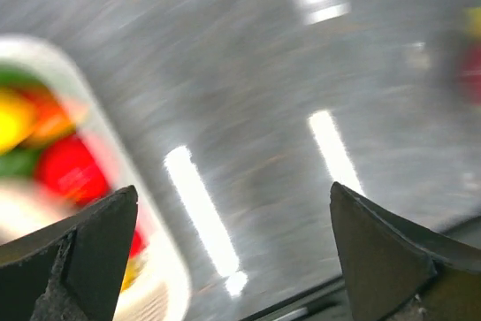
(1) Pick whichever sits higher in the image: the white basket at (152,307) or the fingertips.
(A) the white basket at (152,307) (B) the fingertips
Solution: B
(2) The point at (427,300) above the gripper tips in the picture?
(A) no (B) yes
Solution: A
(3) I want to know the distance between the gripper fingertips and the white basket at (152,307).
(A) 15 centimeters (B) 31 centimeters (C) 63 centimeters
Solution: B
